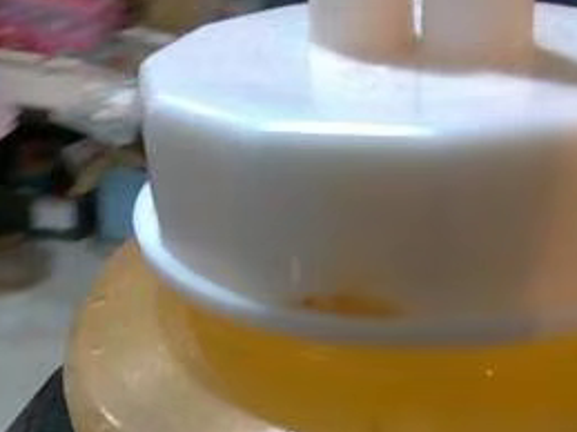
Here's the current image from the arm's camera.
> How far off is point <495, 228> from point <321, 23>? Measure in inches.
Roughly 0.8 in.
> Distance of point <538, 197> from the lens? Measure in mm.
Roughly 62 mm.
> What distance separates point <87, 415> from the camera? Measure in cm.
Roughly 6.1 cm.
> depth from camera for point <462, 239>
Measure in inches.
Roughly 2.4 in.
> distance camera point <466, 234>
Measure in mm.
Roughly 61 mm.
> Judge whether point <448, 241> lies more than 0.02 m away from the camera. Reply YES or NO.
YES.
